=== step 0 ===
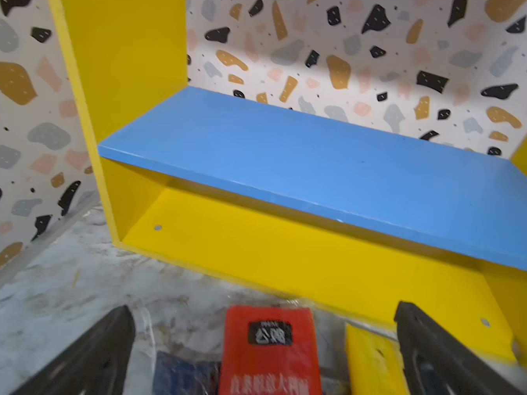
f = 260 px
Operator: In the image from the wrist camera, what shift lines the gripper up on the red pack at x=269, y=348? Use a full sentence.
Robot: Lining the jaws up with the red pack at x=269, y=348 requires a translation of 0.01 metres to the right and 0.15 metres down.
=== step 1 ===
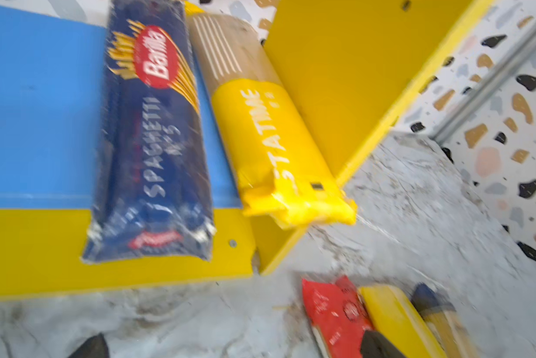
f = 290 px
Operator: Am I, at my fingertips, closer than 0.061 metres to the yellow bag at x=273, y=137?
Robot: no
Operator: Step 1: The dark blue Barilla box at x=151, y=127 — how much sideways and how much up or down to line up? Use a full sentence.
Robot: For a straight-on approach to the dark blue Barilla box at x=151, y=127, shift the end effector 0.05 metres to the left and 0.04 metres up.
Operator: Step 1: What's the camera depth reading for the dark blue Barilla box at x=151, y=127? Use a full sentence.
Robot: The range from the camera to the dark blue Barilla box at x=151, y=127 is 0.17 metres.
